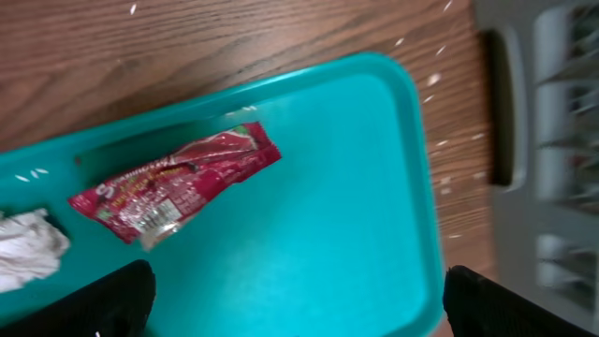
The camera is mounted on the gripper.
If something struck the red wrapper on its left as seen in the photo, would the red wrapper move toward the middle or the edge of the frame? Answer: The middle
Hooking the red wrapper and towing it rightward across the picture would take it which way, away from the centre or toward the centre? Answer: Toward the centre
